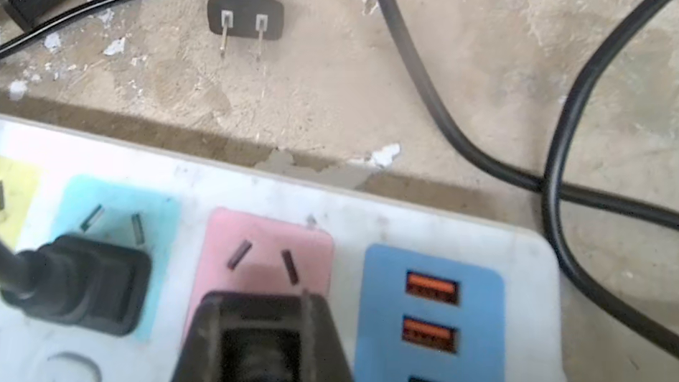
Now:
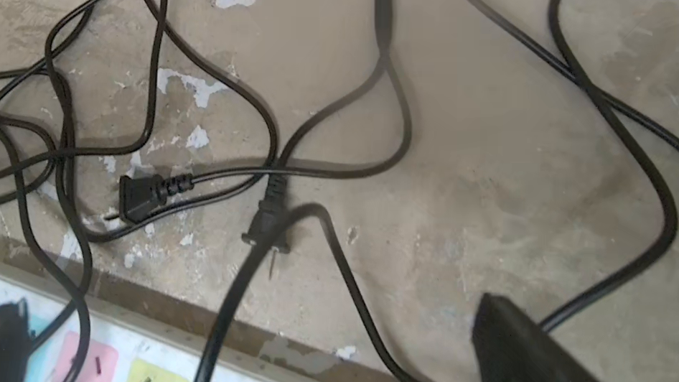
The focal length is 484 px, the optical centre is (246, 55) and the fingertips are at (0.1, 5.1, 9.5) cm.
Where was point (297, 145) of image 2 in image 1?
out of view
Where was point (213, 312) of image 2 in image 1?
[160, 126]
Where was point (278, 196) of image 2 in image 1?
out of view
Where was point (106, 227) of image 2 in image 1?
out of view
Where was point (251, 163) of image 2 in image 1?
out of view
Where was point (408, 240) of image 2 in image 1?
out of view
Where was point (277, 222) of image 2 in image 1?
out of view
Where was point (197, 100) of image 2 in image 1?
out of view
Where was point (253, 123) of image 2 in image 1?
out of view
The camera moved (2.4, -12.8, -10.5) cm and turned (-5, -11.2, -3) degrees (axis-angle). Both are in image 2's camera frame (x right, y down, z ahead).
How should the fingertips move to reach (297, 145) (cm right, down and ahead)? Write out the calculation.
In image 1: out of view, so can't triangulate
Depth by eye ~ 30.2 cm
Right of the camera ~ 3.1 cm
Down from the camera ~ 5.2 cm
Offset = (right, down, depth) - fingertips = (3.1, 5.2, 30.2) - (0.1, 5.1, 9.5) = (3.0, 0.1, 20.7) cm
Between the fingers? no
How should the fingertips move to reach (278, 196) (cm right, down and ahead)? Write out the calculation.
In image 1: out of view, so can't triangulate
Depth by eye ~ 28.5 cm
Right of the camera ~ 1.9 cm
Down from the camera ~ 7.7 cm
Offset = (right, down, depth) - fingertips = (1.9, 7.7, 28.5) - (0.1, 5.1, 9.5) = (1.8, 2.6, 19.0) cm
Between the fingers? no
